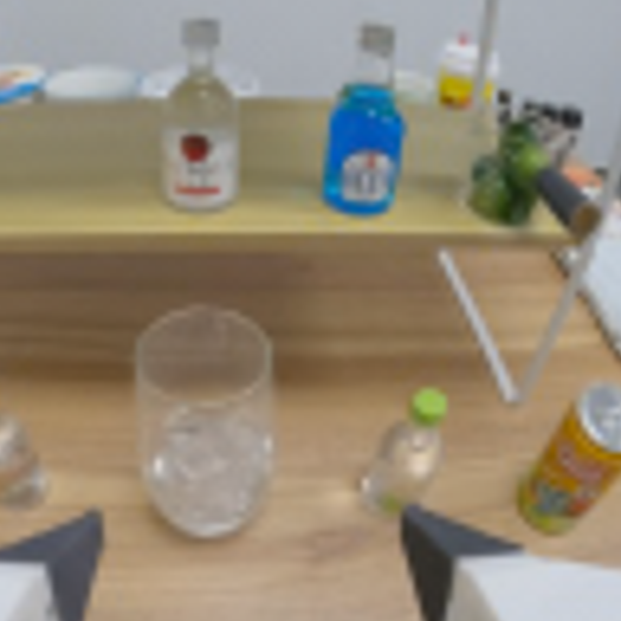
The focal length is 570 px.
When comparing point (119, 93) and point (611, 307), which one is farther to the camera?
point (119, 93)

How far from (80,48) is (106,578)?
201.4cm

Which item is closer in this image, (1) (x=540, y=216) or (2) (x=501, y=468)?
(1) (x=540, y=216)

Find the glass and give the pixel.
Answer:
(203,423)

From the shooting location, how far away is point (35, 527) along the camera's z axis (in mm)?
302

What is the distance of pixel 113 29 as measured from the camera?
5.821ft

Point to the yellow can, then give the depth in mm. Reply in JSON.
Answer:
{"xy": [578, 456], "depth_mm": 292}

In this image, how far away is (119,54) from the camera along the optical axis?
1846 mm

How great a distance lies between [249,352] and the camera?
10.79 inches

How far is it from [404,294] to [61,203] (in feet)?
1.049

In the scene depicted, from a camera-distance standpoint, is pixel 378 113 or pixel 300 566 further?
pixel 300 566

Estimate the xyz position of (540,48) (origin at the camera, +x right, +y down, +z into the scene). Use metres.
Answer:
(0.997, -1.056, 2.047)

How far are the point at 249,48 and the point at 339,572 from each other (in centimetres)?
196.5

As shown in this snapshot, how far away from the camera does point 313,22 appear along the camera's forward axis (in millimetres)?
1880

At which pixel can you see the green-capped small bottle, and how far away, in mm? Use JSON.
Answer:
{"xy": [404, 449], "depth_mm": 290}

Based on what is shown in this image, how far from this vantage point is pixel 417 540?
0.401ft

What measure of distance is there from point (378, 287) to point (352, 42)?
1.739 metres

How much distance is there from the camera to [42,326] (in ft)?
1.420

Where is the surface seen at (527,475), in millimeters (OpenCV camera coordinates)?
(147, 112, 349)

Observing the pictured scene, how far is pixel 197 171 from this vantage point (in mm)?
272
